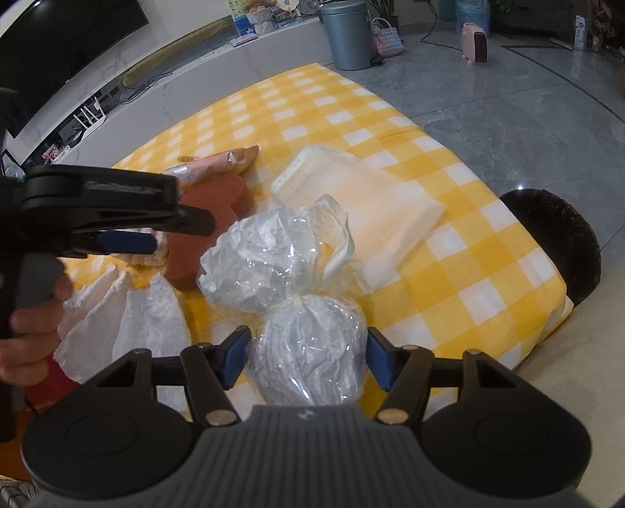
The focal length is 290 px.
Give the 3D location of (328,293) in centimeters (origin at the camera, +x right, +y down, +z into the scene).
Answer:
(0.8, 1.2, 12.3)

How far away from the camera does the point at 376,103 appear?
328 mm

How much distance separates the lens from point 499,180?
68.5 cm

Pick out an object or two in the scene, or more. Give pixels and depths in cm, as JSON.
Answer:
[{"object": "black round stool", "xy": [554, 245], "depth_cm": 39.2}, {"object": "bin", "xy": [347, 35], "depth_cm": 111.3}, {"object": "white crumpled plastic sheet", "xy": [129, 312], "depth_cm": 21.4}, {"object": "pink heater", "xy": [474, 42], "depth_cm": 97.4}]

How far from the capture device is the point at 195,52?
129.9 centimetres

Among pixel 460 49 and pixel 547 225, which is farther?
pixel 460 49

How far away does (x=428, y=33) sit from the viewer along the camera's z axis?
1.472 m

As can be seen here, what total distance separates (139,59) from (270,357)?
189.3 cm

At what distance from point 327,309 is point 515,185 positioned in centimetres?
83.3

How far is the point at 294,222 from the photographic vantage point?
0.120 meters

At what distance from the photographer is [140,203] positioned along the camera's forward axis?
4.75 inches

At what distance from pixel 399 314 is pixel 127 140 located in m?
1.760

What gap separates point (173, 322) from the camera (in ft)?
0.683

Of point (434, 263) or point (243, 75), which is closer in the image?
point (434, 263)

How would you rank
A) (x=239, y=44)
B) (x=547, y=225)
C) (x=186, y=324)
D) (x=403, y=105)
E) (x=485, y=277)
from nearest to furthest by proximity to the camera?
(x=485, y=277) < (x=186, y=324) < (x=547, y=225) < (x=403, y=105) < (x=239, y=44)

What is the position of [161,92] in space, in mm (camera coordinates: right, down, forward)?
(-788, -914, 1221)

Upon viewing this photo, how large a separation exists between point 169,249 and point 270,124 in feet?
0.718

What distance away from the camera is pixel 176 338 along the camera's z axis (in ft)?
0.664
